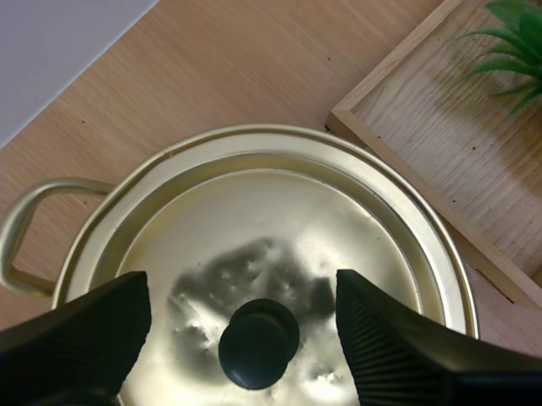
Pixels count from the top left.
Measured from the camera, the point at (84, 244) is 13.4cm away.
The picture puts the black knob at (259, 343) at a depth of 10.4cm.
Seen from the camera, the point at (267, 286) lies at a depth of 13.1cm.
Along the optical axis, the point at (114, 128) is offset behind the point at (163, 318) by 8.4cm.
Comparing how far the point at (334, 315) and the point at (492, 324) are from the camera, the nearer is the point at (334, 315).
